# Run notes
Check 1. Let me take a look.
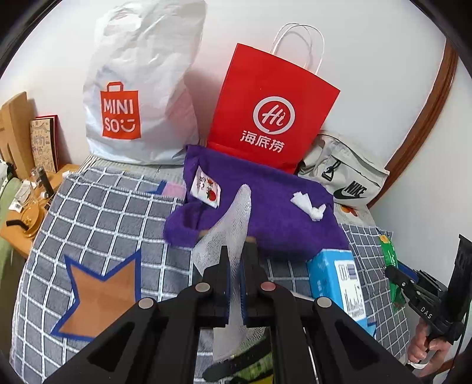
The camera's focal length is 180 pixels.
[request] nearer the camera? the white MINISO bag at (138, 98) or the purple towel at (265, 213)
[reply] white MINISO bag
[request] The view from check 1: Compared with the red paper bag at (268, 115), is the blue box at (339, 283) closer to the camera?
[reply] Yes.
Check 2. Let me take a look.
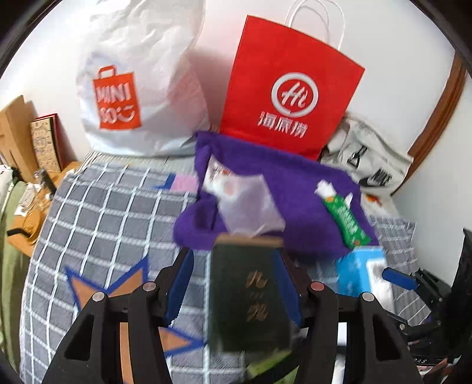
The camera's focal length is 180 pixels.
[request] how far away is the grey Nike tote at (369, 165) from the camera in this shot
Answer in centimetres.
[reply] 34.7
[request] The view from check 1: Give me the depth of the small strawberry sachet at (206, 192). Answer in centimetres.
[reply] 31.9
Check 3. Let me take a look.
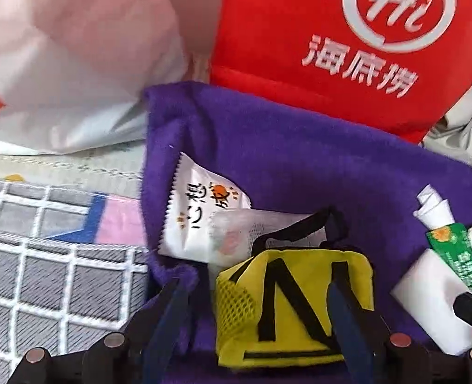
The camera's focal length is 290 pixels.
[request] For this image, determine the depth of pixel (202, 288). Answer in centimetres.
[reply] 17.3
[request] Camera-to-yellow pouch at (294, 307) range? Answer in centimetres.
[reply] 16.4
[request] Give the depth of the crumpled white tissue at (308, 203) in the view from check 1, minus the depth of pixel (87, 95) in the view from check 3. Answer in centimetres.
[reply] 24.3
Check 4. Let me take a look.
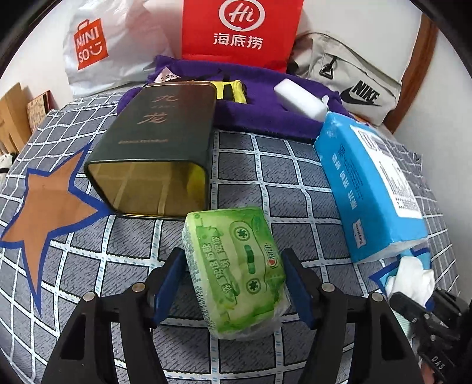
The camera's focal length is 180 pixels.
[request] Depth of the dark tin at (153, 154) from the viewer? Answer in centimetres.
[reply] 8.5
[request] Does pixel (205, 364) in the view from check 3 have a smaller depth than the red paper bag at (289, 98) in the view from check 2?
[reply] Yes.
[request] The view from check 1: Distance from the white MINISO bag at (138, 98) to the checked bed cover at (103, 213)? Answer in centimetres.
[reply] 19.2
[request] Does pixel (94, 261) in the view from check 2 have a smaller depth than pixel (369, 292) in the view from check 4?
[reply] No.
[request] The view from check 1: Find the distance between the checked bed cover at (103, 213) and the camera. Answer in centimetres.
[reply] 24.7
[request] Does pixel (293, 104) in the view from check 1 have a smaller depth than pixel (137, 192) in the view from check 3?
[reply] No.
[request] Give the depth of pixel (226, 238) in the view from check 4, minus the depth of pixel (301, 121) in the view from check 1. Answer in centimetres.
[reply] -23.3
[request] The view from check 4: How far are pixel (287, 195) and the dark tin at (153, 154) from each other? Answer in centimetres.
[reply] 12.0
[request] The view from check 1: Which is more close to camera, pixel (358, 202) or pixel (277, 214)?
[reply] pixel (277, 214)
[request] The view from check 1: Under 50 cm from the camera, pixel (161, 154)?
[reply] Yes.
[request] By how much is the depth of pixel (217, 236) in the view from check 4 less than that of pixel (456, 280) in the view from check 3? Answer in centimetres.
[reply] 6.1
